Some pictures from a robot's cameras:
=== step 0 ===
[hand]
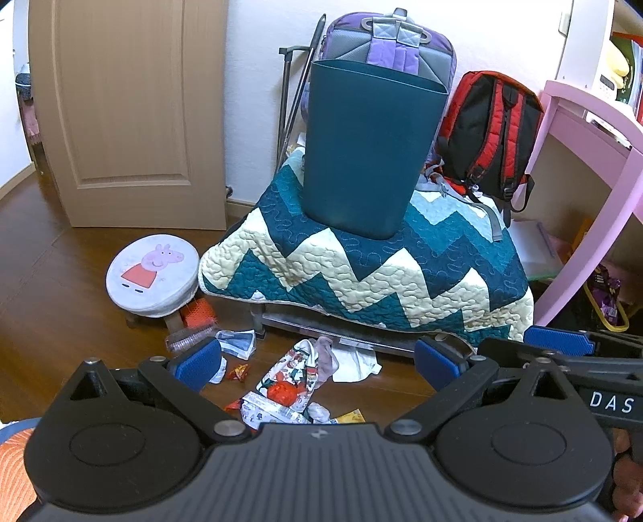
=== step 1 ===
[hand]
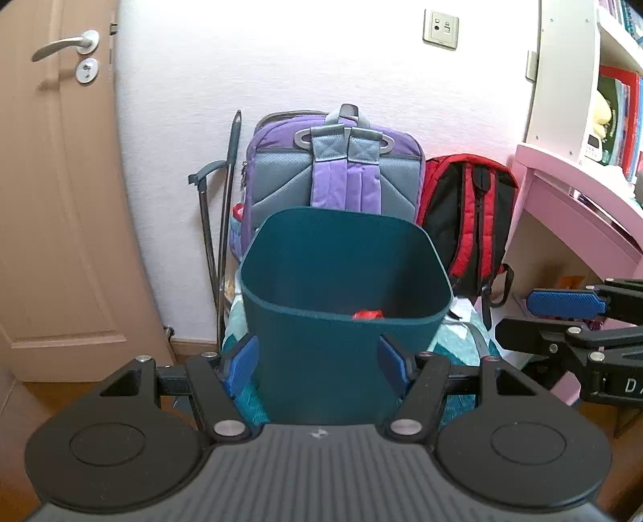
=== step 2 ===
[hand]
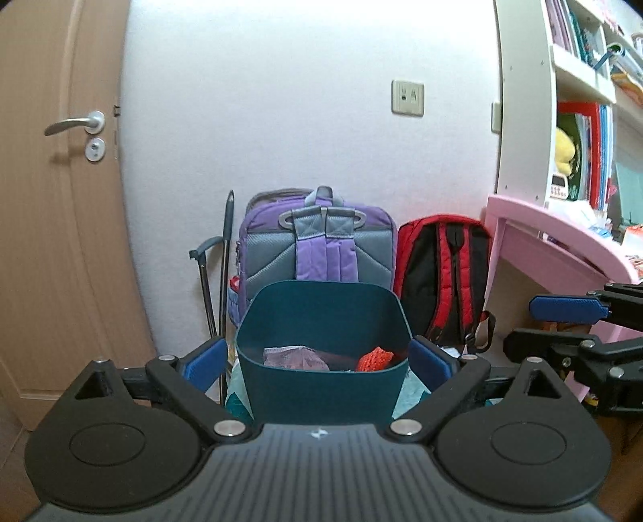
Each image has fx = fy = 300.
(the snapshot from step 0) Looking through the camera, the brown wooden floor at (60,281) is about 83.3 centimetres away.
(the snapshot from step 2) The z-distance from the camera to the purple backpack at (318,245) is 52.8 centimetres.
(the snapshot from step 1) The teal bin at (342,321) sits 25.6 centimetres from the camera.
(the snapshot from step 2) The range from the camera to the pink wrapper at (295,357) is 51.1 centimetres.
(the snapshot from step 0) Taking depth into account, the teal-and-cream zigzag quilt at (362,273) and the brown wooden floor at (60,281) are 109.6 centimetres apart.
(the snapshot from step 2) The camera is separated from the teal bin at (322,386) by 31.9 centimetres.
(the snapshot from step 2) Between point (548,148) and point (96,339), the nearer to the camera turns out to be point (548,148).
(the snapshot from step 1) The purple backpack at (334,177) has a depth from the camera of 44.0 centimetres.
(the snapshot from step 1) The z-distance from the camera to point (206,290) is 83.4 centimetres.
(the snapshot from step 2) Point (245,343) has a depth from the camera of 39.5 centimetres.
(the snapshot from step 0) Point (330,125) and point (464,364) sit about 42.7 centimetres from each other.
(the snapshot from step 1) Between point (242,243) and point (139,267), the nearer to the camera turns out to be point (242,243).
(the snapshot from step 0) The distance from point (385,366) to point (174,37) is 112.7 centimetres.
